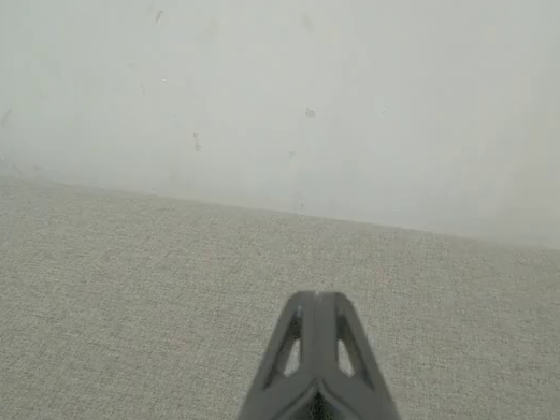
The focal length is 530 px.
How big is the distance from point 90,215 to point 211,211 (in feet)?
0.32

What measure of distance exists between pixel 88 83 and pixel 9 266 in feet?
0.97

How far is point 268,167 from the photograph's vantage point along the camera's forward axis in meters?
0.61

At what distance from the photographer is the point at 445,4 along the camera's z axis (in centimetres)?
47.6

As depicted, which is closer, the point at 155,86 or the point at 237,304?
the point at 237,304

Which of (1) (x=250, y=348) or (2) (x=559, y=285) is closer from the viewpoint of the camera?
(1) (x=250, y=348)

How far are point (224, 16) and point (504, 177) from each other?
33.0cm

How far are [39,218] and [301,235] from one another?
0.674ft

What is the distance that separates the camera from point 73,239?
40.1cm

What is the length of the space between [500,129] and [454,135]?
0.05 m

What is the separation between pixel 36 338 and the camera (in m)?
0.30

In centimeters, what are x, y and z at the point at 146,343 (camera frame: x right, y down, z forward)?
(-7.5, 7.5, 30.1)

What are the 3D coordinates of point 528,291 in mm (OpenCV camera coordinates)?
(181, 60, 373)

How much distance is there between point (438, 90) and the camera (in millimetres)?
519

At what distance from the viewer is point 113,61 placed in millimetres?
579

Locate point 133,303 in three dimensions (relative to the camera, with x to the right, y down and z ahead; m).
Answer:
(-0.090, 0.058, 0.332)

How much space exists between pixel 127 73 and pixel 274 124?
0.16m

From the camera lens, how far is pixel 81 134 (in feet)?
2.09

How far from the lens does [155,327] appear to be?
31.4 centimetres

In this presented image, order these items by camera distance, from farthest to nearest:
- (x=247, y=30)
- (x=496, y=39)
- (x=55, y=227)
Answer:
(x=247, y=30) > (x=496, y=39) > (x=55, y=227)

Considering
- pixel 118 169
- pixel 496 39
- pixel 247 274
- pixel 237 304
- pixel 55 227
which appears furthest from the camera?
pixel 118 169

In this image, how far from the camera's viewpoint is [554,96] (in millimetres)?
496

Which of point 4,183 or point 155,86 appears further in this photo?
point 155,86
